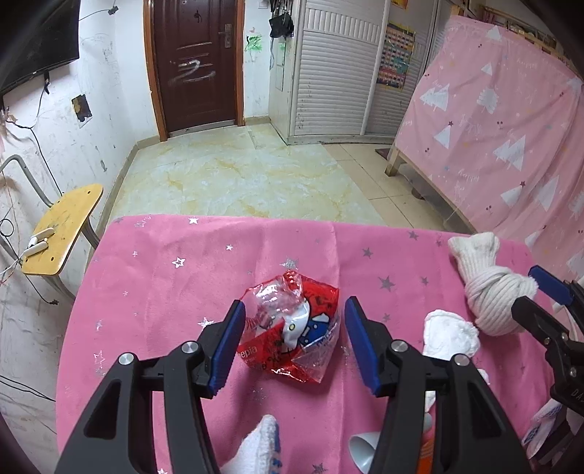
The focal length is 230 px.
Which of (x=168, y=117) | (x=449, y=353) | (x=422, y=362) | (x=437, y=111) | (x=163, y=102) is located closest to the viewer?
(x=422, y=362)

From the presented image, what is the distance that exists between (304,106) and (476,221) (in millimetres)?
1492

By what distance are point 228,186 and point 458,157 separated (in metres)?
1.483

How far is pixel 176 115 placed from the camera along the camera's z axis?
5.643 feet

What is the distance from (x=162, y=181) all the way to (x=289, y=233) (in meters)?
1.642

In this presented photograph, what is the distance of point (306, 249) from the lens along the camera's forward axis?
173 mm

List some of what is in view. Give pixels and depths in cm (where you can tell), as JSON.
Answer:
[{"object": "crumpled white tissue", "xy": [449, 335], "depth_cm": 11.5}, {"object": "sock", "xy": [493, 295]}, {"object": "pink curtain", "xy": [504, 128]}, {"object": "tiled floor", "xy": [248, 179], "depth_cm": 145.2}, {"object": "yellow wooden chair", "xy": [62, 226]}, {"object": "pink star-print tablecloth", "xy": [164, 277], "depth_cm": 14.6}]

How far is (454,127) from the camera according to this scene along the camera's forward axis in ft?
3.119

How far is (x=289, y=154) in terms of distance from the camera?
170.2 cm

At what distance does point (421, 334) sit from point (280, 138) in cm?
204.7

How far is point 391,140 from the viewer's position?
2.024 m

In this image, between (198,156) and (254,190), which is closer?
(254,190)

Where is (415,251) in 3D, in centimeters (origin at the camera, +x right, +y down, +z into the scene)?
(11.1, 0.3, 18.2)

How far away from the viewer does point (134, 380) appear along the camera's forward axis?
0.052 metres

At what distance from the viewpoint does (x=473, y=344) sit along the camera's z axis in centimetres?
10.9

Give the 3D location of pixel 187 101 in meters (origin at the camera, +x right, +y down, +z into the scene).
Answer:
(-1.029, -1.432, 1.655)

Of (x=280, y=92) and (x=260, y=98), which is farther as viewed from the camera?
(x=260, y=98)

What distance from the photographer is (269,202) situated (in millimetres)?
1327
